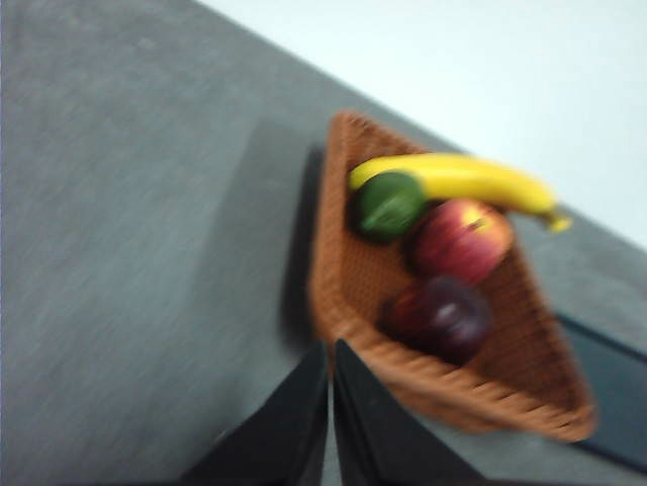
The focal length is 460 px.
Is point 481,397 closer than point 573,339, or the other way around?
point 481,397

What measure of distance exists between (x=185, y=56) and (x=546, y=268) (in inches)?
19.33

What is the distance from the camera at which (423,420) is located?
29.5 centimetres

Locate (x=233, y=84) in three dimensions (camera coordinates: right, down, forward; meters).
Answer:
(-0.109, -0.177, 0.512)

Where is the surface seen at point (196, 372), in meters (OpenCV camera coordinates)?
(-0.070, 0.067, 0.240)

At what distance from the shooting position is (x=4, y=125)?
0.978ft

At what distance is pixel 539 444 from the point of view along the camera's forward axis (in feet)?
1.083

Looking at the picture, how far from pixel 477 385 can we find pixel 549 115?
2.021ft

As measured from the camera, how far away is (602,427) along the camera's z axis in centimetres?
37.9

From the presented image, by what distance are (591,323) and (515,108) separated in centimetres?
36.4

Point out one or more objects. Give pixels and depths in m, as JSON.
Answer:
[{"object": "plum", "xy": [441, 317], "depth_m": 0.281}, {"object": "green fruit", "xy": [387, 203], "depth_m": 0.365}, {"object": "table", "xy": [121, 252], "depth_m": 0.271}, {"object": "red apple", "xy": [461, 237], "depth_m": 0.348}, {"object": "banana", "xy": [465, 179], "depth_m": 0.428}, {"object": "wicker basket", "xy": [475, 401], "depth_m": 0.241}]

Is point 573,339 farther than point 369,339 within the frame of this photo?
Yes

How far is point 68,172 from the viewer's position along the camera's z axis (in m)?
0.295

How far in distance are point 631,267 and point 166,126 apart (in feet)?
2.388

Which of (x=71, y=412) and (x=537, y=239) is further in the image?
(x=537, y=239)

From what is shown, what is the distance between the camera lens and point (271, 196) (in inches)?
15.30

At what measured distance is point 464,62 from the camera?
680 mm

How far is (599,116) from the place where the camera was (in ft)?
2.376
